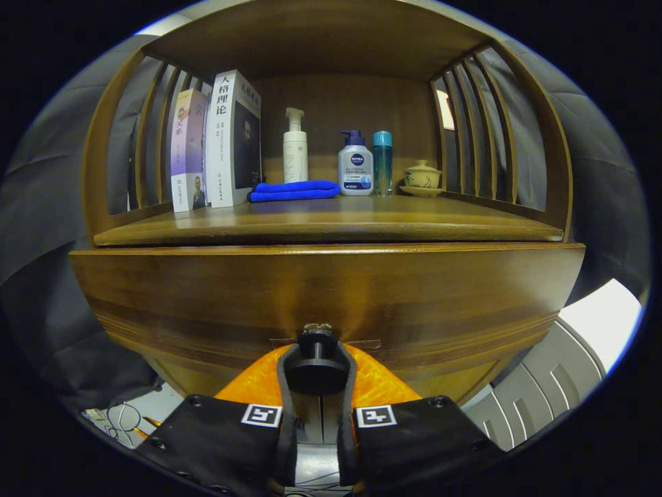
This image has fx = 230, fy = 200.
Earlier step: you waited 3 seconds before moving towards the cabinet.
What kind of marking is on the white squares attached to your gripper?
The white squares carry black, blocky marker patterns.
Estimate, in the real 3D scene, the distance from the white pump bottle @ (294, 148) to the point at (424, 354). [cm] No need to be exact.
38cm
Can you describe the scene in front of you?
You are facing a brown wooden cabinet with an open shelf and slatted sides. On the shelf are two upright books, a folded cloth, several bottles and a small lidded cup on a saucer. Your gripper is at the bottom of the view, in front of the wooden panel below the shelf.
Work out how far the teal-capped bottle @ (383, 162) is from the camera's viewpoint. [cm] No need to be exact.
37cm
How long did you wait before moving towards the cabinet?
You waited 3 seconds before moving towards the cabinet.
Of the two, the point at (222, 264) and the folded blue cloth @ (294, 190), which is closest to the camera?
The point at (222, 264)
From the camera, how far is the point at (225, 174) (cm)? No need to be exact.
27cm
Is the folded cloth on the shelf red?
No, the folded cloth on the shelf is blue.
